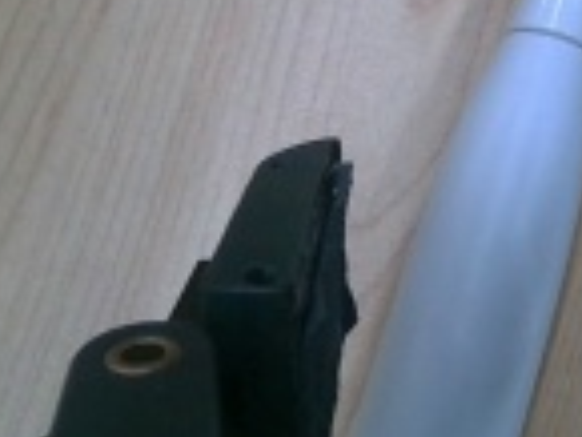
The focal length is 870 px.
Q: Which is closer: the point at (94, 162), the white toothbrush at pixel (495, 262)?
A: The white toothbrush at pixel (495, 262)
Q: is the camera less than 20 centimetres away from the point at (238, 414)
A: Yes
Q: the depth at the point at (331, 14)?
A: 15.7 centimetres
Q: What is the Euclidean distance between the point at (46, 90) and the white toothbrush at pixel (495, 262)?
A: 8.7 centimetres
